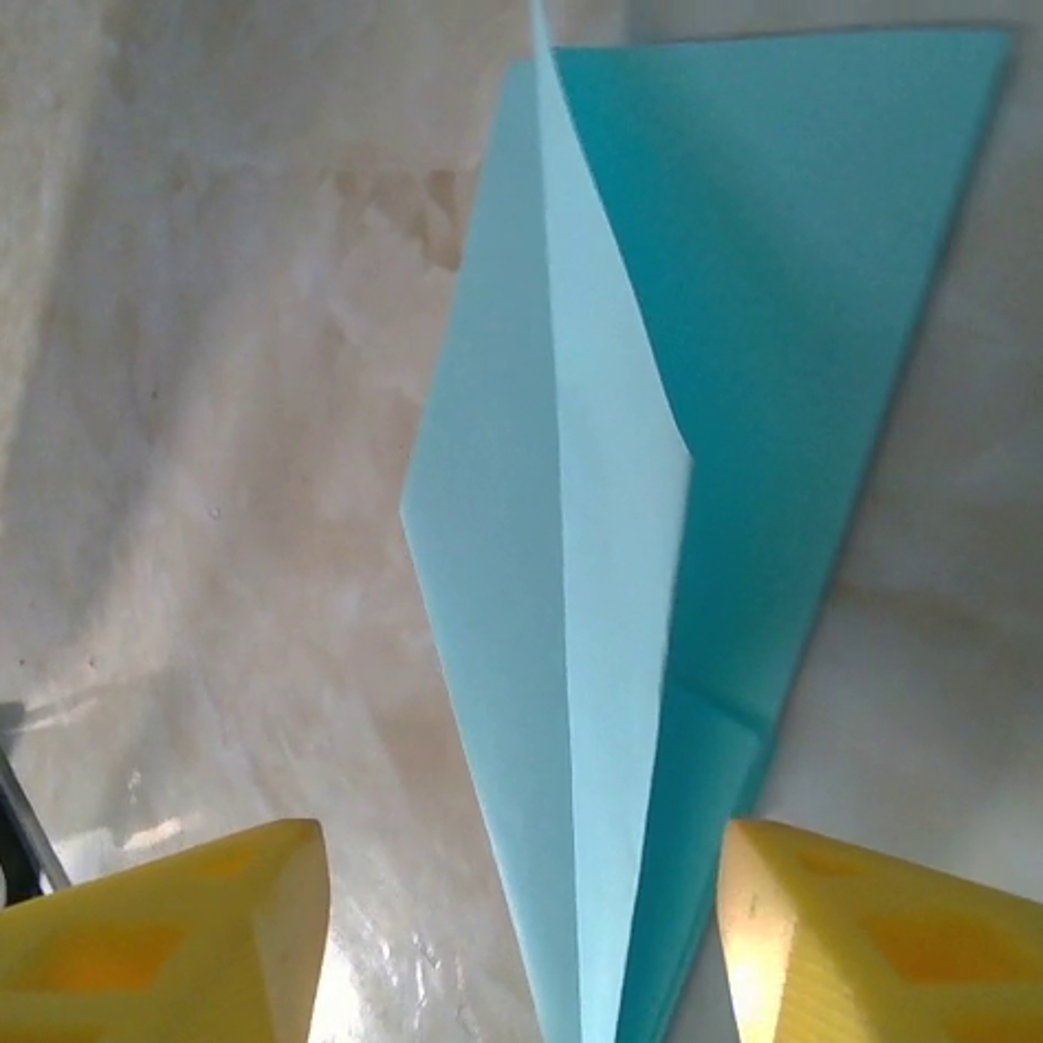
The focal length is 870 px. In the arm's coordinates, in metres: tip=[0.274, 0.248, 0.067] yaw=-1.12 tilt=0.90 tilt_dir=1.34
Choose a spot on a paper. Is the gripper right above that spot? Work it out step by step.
Paper: at (711, 221)
Going straight down, the gripper lands at: (776, 780)
Error right in the image ≈ -0.007 m
Error up in the image ≈ 0.090 m
Image right, in the arm's axes = (cos(yaw), sin(yaw)) = (cos(-1.12), sin(-1.12)) = (0.436, -0.900)
Image up, in the arm's axes = (-sin(yaw), cos(yaw)) = (0.900, 0.436)
Move = error right · image right + error up · image up = -0.007 · (0.436, -0.900) + 0.090 · (0.900, 0.436) = (0.078, 0.046) m
Goal = tip + move = (0.274, 0.248) + (0.078, 0.046) = (0.352, 0.294) m
Length of the move = √(0.078² + 0.046²) = 0.091 m
Lined up (within 0.02 m)? 0.091 ≥ 0.02, so no
